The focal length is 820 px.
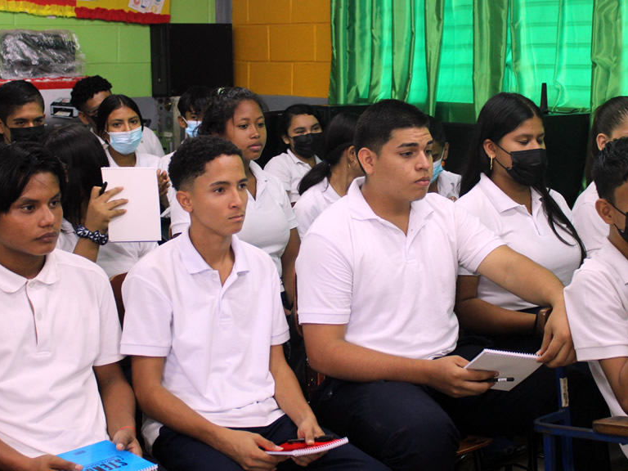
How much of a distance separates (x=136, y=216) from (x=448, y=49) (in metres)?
2.67

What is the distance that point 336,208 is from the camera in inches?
90.7

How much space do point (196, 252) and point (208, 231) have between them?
0.06 meters

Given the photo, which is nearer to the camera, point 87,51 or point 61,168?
point 61,168

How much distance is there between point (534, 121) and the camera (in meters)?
2.68

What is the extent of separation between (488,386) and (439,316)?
0.94 ft

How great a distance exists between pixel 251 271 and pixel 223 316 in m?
0.15

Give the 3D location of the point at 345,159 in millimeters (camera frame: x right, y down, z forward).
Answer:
(127, -307, 3338)

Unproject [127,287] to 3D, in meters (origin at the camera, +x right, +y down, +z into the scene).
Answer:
(-0.46, 0.13, 2.03)

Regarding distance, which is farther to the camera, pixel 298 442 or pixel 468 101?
pixel 468 101

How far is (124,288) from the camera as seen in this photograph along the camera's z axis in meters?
2.04

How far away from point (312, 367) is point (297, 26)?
3.72 metres

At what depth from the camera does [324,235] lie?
7.25 feet

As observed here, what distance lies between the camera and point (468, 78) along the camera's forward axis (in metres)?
4.49

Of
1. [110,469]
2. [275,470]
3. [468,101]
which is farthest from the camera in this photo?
[468,101]

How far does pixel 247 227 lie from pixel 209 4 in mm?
3478

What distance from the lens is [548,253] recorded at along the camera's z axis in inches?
101

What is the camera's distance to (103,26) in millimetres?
5530

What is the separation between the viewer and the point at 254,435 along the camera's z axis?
74.1 inches

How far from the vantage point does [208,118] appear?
328 centimetres

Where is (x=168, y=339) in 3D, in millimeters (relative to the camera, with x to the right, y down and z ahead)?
(-353, 254, 1989)

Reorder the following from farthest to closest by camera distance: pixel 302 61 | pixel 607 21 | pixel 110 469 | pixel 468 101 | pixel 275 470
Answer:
1. pixel 302 61
2. pixel 468 101
3. pixel 607 21
4. pixel 275 470
5. pixel 110 469

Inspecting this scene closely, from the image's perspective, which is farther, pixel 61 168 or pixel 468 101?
pixel 468 101
